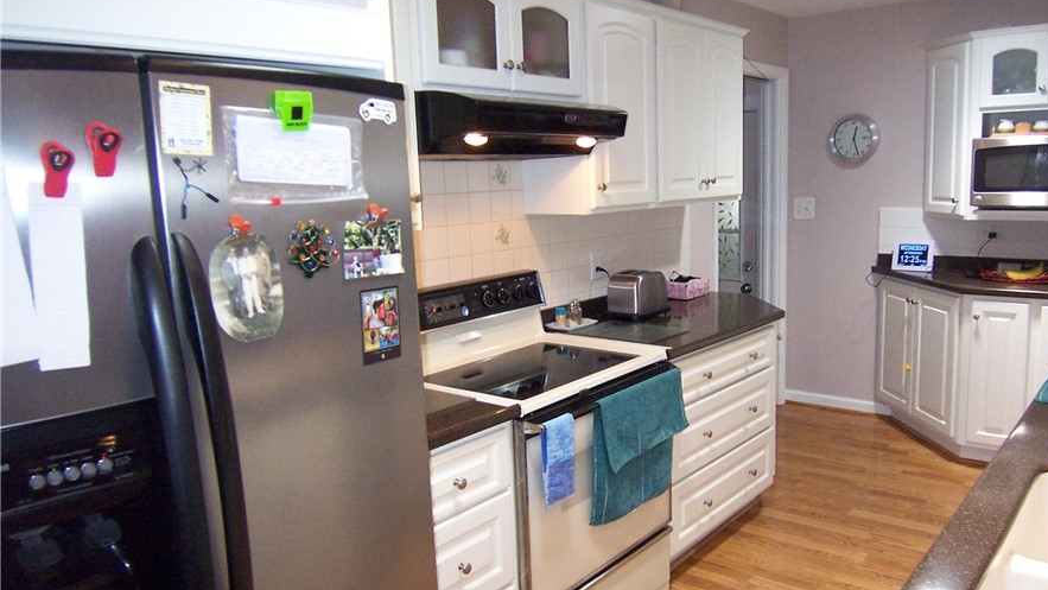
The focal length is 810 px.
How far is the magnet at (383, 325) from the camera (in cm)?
168.0
